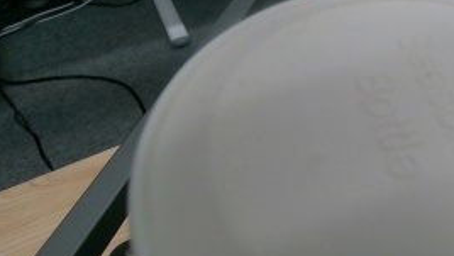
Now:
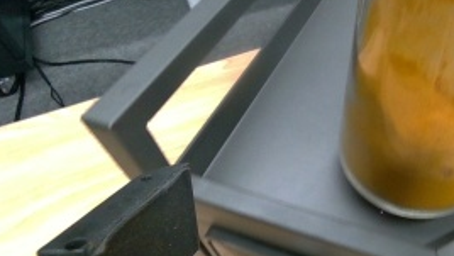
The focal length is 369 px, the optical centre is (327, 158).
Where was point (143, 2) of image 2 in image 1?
[110, 10]
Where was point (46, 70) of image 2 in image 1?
[8, 90]
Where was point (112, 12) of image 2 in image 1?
[78, 23]
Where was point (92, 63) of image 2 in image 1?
[58, 80]
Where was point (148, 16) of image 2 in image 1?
[116, 26]
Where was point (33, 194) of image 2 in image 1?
out of view
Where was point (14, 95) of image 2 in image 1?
out of view
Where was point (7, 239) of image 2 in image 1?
out of view
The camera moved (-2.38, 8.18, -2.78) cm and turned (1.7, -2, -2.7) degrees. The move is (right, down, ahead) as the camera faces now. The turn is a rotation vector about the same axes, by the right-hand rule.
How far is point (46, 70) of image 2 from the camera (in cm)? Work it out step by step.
Same point in image 1: (8, 90)
Lens distortion: small
Corrected for the turn = (8, 90) rotated by (-1.7, 2, 2.7) degrees = (35, 89)
Shift in y = 89 - 70 = 19 px
Pixels from centre = 89 - 158 = -69 px
Depth = (focal length * move down - pixels from centre * move ahead) / shift = (369 * 8.18 - (-69) * (-2.78)) / 19 = (3018.42 - 191.82) / 19 = 2826.6 / 19 = 148.8 cm
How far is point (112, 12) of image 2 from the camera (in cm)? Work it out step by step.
Same point in image 1: (78, 23)
Lens distortion: small
Corrected for the turn = (78, 23) rotated by (-1.7, 2, 2.7) degrees = (105, 27)
Shift in y = 27 - 12 = 15 px
Pixels from centre = 27 - 158 = -131 px
Depth = (focal length * move down - pixels from centre * move ahead) / shift = (369 * 8.18 - (-131) * (-2.78)) / 15 = (3018.42 - 364.18) / 15 = 2654.24 / 15 = 176.9 cm
